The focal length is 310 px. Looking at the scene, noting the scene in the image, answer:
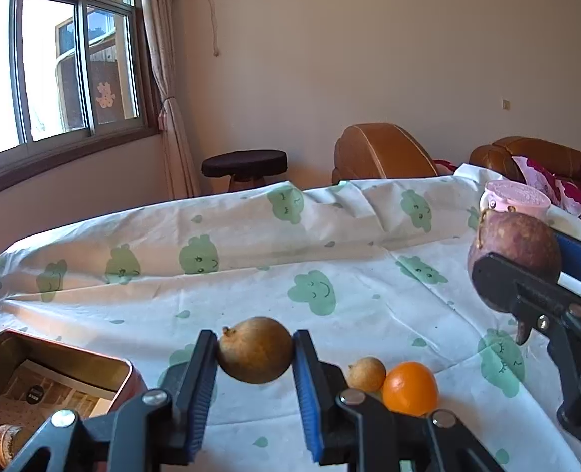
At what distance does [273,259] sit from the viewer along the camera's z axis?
33.4cm

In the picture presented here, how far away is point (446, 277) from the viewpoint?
0.974 ft

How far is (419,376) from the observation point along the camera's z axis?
152 millimetres

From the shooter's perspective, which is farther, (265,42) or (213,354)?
(265,42)

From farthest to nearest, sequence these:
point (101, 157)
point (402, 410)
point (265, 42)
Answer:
point (265, 42), point (101, 157), point (402, 410)

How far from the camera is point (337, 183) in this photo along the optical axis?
215.3 centimetres

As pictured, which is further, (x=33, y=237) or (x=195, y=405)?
(x=33, y=237)

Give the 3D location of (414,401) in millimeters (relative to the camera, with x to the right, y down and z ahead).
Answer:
(72, 89, 143)

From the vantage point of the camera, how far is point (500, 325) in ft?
0.706

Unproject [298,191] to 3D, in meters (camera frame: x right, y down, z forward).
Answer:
(0.010, -0.057, 0.385)

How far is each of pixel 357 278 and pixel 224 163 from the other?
1812mm

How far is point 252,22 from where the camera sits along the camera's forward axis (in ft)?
6.527

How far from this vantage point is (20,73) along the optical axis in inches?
32.12

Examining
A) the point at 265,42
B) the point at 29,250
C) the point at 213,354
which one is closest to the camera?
the point at 213,354

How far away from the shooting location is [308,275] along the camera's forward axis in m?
0.311

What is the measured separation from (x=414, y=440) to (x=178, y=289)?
0.272 meters

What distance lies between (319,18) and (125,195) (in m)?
1.937

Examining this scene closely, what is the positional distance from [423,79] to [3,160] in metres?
2.746

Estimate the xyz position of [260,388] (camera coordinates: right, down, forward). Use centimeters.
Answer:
(-1.8, 10.0, 18.4)

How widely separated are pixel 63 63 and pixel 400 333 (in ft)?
6.241

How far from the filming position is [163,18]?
1689mm

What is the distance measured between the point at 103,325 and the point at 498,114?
302.6cm

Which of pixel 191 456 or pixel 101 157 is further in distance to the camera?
pixel 101 157
